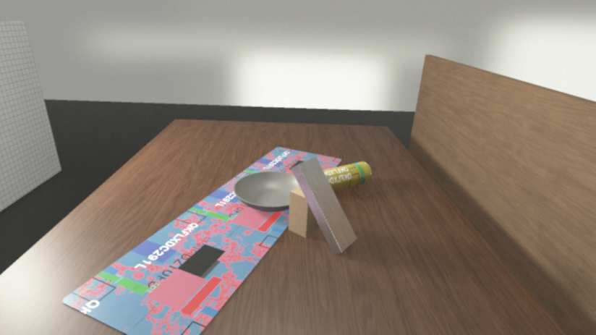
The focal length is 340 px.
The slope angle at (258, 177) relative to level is 54°.
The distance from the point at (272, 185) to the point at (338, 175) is 15.5 cm.
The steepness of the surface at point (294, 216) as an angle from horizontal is 90°.
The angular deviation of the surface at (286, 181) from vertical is 44°.
